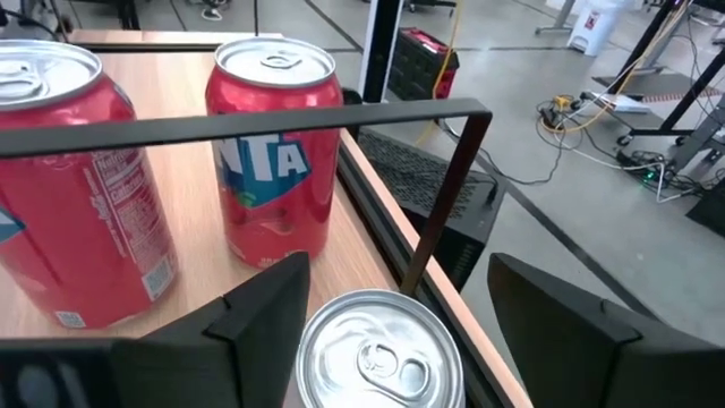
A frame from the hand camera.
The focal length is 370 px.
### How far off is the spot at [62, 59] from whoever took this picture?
The camera is 0.137 m from the spot at [62, 59].

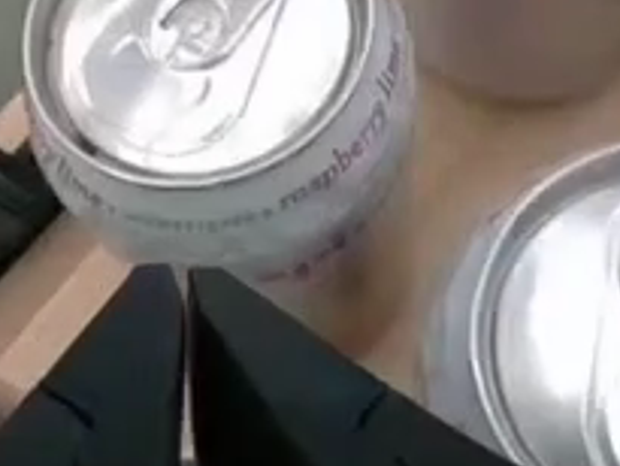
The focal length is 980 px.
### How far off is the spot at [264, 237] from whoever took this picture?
The camera is 0.151 m from the spot at [264, 237].

